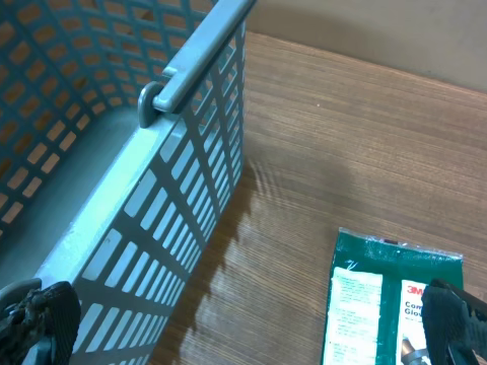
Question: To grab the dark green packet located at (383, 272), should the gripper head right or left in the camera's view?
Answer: Right.

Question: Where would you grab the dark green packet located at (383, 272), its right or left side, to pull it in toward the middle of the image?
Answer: Left.

